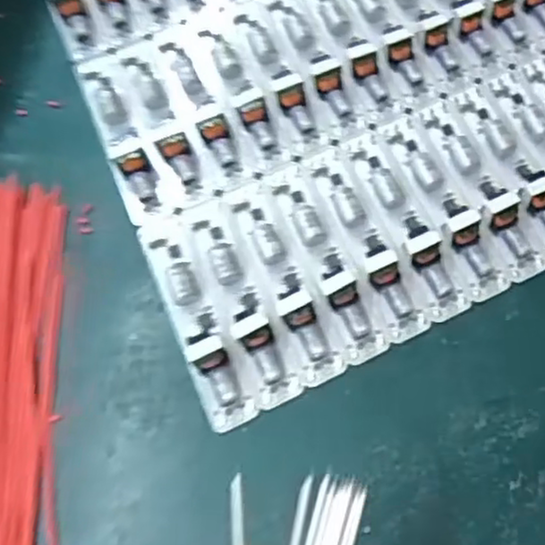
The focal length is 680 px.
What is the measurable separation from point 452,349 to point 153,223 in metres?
0.11

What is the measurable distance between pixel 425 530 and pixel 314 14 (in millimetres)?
191

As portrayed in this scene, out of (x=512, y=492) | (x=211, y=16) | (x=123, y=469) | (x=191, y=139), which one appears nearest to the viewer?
(x=512, y=492)

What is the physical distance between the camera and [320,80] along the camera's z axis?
24.2 cm

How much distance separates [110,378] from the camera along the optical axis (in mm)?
231

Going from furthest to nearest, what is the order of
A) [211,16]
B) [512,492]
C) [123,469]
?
1. [211,16]
2. [123,469]
3. [512,492]

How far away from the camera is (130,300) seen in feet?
0.78

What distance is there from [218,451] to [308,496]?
0.06m

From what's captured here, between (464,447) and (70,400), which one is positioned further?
(70,400)

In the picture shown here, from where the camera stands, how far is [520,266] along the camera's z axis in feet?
0.71

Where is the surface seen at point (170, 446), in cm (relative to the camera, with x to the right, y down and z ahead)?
(-2.9, 5.1, 22.0)

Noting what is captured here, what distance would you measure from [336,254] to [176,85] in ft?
0.30

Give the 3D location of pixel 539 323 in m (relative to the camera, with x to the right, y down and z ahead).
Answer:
(0.087, 0.017, 0.211)

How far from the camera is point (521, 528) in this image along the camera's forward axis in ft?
0.64

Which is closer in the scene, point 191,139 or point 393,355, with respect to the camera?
point 393,355

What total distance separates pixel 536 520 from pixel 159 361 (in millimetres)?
125

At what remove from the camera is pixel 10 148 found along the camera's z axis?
26.7cm

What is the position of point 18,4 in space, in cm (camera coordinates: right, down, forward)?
(-10.2, -11.1, 29.0)

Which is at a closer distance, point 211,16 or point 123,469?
point 123,469

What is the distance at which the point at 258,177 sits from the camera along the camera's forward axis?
0.800ft

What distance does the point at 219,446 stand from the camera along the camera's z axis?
0.712ft

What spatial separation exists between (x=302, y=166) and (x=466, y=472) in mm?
117

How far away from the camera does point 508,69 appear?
0.24m
